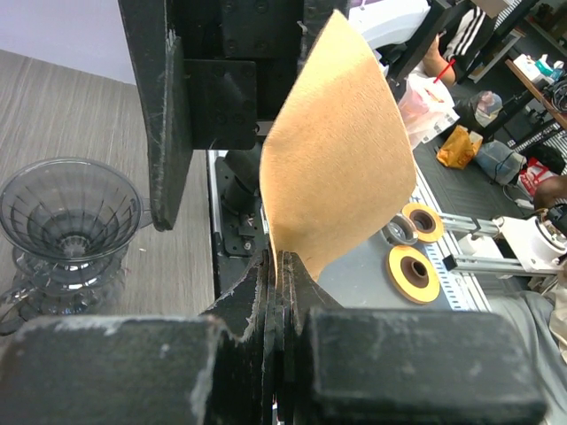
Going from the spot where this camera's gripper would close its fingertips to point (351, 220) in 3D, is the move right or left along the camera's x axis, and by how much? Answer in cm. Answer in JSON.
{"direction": "right", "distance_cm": 3.2}

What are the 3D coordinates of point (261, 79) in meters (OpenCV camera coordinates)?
(-0.012, -0.072, 0.186)

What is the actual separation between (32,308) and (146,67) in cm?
31.8

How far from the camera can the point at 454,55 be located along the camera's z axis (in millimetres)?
1161

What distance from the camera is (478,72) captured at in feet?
12.14

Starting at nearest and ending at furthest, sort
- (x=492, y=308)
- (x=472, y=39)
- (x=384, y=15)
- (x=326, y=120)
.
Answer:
(x=326, y=120), (x=384, y=15), (x=492, y=308), (x=472, y=39)

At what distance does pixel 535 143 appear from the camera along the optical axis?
315.6cm

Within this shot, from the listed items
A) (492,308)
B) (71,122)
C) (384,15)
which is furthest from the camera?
(492,308)

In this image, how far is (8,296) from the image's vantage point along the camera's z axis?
30.6 centimetres

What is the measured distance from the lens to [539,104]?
123.34 inches

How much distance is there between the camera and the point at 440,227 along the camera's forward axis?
76.0 cm

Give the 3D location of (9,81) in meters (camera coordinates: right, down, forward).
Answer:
(-0.425, -0.205, 0.532)

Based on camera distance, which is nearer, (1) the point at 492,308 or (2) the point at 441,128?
(1) the point at 492,308

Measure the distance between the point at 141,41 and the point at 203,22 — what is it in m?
0.04

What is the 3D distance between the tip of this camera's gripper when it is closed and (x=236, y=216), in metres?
0.42

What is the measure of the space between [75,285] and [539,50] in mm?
4770

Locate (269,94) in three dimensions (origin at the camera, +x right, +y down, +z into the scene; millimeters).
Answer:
(-8, -66, 191)

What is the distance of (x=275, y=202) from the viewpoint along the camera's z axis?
138mm

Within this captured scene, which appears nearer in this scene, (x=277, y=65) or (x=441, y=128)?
(x=277, y=65)

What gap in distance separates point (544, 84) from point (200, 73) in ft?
10.26

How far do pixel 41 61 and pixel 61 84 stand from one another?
0.06 metres

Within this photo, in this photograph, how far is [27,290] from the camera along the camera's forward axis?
31.2cm

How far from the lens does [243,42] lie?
17.0 cm

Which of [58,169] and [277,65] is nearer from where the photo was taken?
[277,65]

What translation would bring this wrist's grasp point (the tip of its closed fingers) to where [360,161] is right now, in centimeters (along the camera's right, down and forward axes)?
(3.3, -3.9, -1.3)

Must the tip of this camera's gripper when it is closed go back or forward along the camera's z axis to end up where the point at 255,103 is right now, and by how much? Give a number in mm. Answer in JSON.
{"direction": "forward", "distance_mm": 36}
